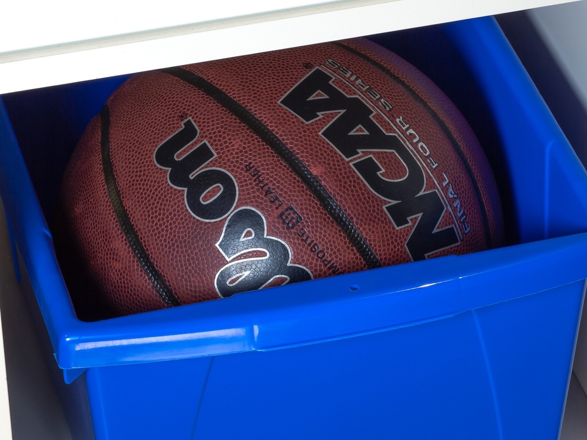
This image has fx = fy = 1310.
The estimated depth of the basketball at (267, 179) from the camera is 70.0 centimeters.
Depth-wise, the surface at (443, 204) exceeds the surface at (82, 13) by 14.4 centimeters.
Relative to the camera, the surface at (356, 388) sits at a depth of 71.7 centimeters.
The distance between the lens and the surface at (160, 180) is 71.1 centimeters.
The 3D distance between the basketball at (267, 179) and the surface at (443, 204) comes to 10.2 centimeters.
